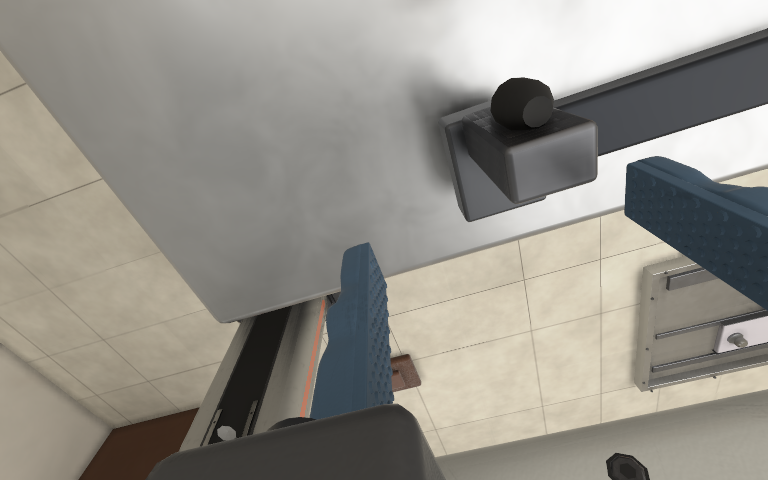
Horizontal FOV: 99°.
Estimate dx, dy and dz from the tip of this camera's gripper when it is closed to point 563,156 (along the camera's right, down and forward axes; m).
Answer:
(0.073, -0.042, -0.006)

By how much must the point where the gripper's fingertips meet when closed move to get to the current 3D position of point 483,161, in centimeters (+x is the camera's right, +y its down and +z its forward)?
(5.3, -4.9, 3.3)

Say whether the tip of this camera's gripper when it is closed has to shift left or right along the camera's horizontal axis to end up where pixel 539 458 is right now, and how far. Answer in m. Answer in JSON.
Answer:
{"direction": "right", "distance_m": 0.023}

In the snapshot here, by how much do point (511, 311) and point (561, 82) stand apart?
134.5 centimetres

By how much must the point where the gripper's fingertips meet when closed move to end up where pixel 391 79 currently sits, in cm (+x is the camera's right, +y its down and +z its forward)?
(0.7, -12.0, 9.1)

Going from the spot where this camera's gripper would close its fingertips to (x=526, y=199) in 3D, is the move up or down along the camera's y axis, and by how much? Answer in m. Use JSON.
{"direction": "up", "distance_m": 0.026}

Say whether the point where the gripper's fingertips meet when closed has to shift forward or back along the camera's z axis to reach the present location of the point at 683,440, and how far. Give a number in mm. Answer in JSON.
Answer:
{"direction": "back", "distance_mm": 96}

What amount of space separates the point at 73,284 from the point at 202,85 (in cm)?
155.7

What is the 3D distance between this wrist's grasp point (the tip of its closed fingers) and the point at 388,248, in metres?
0.159

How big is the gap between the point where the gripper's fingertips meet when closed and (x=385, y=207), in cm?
14.4

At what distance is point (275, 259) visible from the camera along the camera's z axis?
29.8 cm

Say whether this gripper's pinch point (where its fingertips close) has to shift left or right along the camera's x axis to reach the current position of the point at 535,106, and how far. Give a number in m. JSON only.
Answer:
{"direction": "right", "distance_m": 0.062}

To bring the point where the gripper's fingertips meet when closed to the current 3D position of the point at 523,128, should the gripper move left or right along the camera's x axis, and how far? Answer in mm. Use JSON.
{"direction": "right", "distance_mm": 60}

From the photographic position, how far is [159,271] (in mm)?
1279

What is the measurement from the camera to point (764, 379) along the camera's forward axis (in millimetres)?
1724

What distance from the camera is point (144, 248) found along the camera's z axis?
4.024 ft

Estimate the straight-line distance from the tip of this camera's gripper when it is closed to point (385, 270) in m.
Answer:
0.172

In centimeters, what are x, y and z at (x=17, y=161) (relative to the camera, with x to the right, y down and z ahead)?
(-116.8, -25.0, 105.5)

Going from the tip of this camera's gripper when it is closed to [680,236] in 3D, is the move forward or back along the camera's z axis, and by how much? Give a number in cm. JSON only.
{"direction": "back", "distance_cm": 3.4}

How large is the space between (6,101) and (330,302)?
3.659ft
